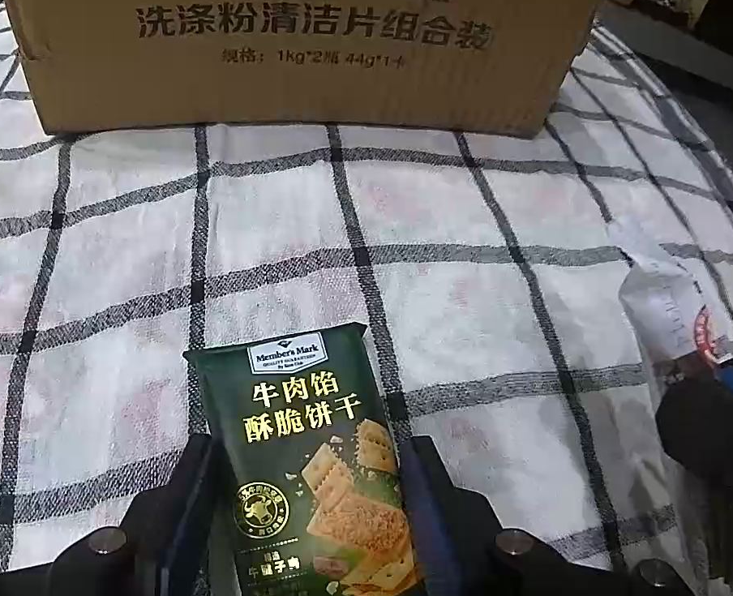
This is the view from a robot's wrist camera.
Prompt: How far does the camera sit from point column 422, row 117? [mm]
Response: 213 millimeters

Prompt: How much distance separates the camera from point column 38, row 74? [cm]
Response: 15.1 centimeters

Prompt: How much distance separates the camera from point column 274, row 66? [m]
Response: 0.178 meters

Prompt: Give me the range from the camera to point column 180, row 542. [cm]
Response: 7.7 centimeters

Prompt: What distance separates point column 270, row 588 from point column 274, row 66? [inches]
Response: 7.0 inches

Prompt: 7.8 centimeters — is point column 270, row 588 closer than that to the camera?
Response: No

